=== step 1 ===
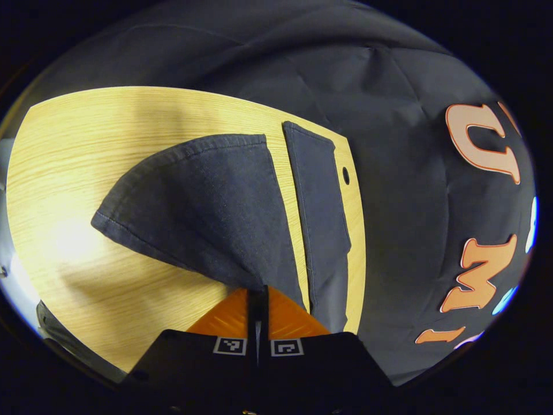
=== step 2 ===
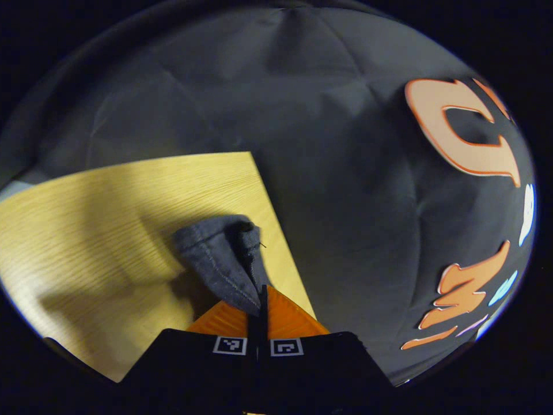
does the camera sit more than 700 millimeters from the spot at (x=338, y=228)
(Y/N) N
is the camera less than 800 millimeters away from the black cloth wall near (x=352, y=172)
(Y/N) Y
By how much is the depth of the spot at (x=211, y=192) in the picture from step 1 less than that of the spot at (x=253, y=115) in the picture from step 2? 240 millimeters
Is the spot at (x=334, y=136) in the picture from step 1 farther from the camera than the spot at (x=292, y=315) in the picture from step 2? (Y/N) Y
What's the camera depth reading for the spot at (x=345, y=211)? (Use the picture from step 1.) 519 millimeters
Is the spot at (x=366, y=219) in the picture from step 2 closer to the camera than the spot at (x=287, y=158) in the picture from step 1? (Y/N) N
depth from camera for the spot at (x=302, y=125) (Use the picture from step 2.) 395 millimeters
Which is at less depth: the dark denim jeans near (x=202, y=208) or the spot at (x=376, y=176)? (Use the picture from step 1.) The dark denim jeans near (x=202, y=208)
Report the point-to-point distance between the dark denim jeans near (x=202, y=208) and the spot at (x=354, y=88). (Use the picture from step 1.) 753 millimeters
